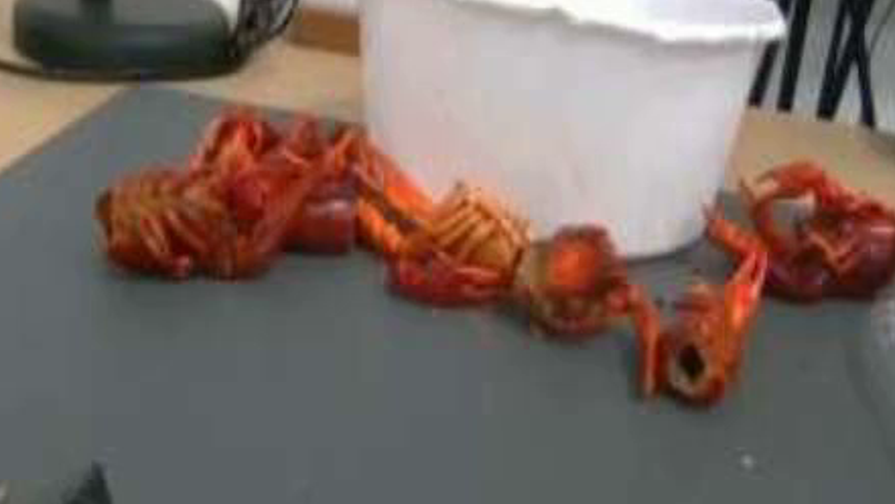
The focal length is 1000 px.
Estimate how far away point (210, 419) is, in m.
0.323
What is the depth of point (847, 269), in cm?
46.6
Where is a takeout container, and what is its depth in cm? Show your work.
Pixel: (571, 78)
Endpoints: (359, 26), (736, 134)
Size in pixels = √((736 - 359)² + (134 - 26)²) = 392 px
Real size ≈ 18.3 cm
Distance = focal length × real size / size in pixels = 1000 × 18.3 / 392 = 46.7 cm
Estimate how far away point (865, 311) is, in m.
0.467
